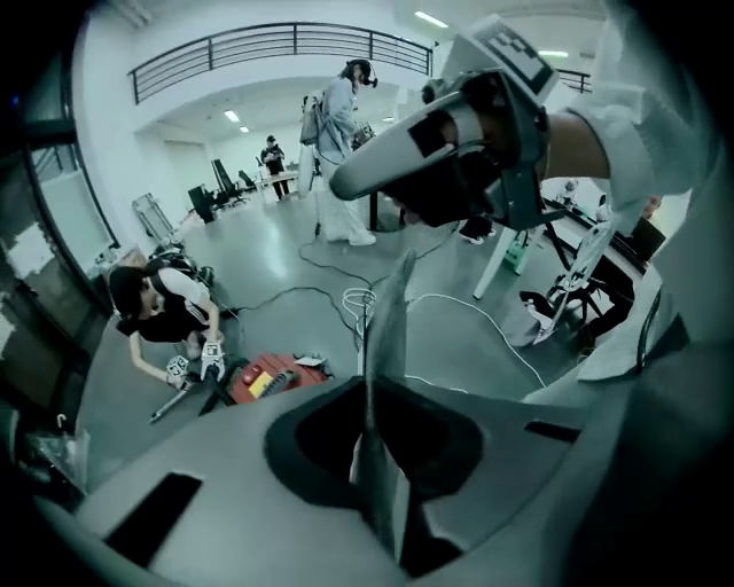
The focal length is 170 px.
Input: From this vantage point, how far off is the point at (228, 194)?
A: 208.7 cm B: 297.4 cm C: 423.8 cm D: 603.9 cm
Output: C
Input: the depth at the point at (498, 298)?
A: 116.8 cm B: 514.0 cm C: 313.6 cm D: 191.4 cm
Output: A
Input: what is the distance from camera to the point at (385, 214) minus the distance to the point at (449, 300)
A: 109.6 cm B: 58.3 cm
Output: A
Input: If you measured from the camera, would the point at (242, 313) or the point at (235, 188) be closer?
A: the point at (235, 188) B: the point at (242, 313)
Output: B
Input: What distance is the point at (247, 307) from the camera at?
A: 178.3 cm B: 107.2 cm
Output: B
